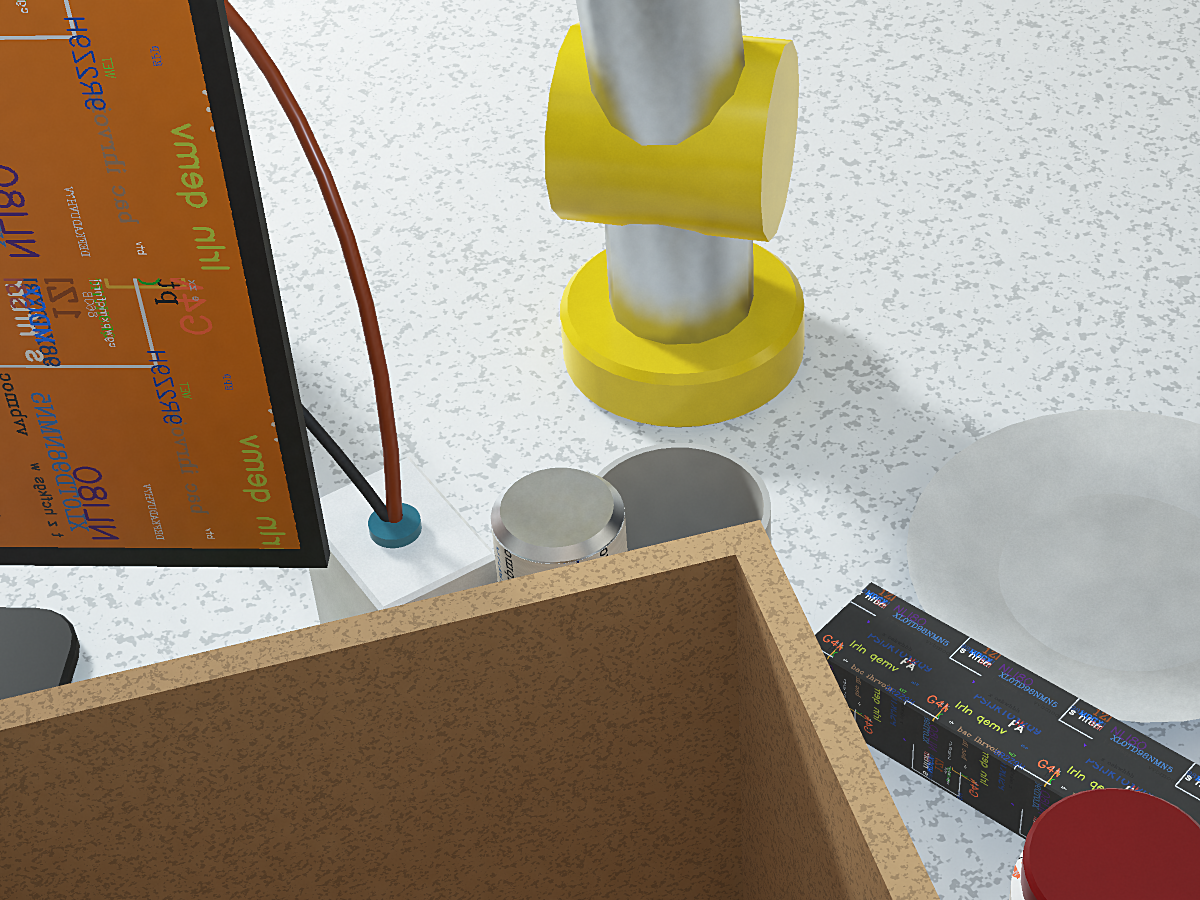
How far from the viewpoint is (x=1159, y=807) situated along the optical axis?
2.585 ft

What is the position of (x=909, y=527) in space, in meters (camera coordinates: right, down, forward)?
(0.141, 0.035, 1.044)

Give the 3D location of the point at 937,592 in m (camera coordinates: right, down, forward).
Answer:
(0.150, 0.063, 1.017)

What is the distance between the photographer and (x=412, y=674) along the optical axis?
75.3cm

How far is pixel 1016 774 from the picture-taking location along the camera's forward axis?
3.000ft

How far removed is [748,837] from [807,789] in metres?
0.122

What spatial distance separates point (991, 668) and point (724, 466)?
5.66 inches

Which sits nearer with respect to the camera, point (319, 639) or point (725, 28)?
point (319, 639)

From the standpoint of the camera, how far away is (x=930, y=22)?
1.383 m

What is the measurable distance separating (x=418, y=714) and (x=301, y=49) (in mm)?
725

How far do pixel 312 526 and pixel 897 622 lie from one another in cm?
25.9

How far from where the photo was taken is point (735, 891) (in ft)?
2.894

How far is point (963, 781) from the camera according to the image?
0.943m

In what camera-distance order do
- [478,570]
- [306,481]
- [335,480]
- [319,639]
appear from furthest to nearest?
[335,480] → [478,570] → [306,481] → [319,639]

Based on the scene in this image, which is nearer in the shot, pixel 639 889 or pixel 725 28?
pixel 639 889

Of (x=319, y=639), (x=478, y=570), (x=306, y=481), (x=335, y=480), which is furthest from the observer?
(x=335, y=480)

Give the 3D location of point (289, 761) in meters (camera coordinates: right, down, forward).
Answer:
(-0.104, 0.104, 0.765)

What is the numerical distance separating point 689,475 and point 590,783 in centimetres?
22.5

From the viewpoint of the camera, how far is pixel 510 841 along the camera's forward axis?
824mm

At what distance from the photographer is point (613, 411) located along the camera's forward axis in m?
1.133

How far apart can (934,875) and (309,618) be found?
1.017 ft

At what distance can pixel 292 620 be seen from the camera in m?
1.049
